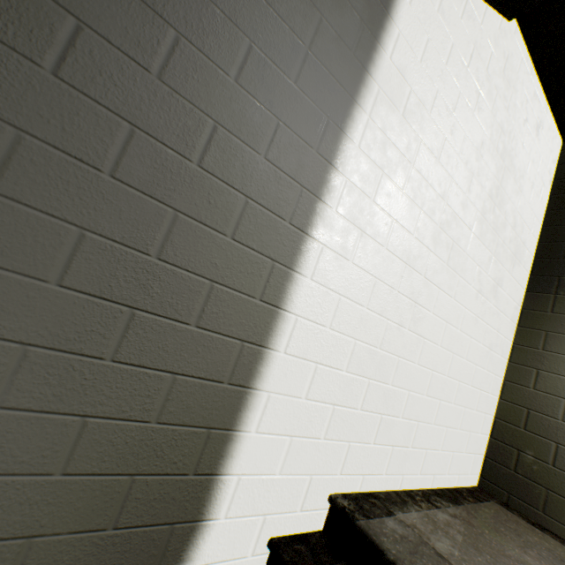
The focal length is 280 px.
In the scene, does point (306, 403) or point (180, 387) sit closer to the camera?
point (180, 387)

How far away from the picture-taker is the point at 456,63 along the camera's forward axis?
5.59 feet

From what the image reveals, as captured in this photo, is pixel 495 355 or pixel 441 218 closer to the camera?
pixel 441 218

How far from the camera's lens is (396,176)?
1488 millimetres

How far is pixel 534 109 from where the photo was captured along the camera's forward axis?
239 cm

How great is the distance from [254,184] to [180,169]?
266mm

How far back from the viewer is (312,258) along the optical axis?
1229 millimetres

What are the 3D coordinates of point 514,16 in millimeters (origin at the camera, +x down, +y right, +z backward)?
(-1846, 1607, -1959)

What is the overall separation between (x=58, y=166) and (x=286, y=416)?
1172 mm

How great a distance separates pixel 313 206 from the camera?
3.96 feet

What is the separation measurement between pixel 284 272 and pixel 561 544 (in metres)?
2.59

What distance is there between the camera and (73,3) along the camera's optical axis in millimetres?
731

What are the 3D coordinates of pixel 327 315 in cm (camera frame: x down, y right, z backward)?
(15, 21, -130)

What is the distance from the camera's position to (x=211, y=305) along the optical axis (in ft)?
3.27

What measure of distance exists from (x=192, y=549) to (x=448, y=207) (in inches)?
84.0

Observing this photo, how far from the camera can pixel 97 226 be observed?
798mm

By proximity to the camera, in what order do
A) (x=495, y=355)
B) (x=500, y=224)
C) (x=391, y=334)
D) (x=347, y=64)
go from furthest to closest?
(x=495, y=355), (x=500, y=224), (x=391, y=334), (x=347, y=64)

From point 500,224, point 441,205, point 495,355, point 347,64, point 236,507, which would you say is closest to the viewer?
point 236,507

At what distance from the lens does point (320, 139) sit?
120cm

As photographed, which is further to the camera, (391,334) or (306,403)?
(391,334)

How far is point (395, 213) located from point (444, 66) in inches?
37.6

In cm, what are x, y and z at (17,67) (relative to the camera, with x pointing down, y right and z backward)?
(-52, -64, -68)

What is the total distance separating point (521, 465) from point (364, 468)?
1.64 metres
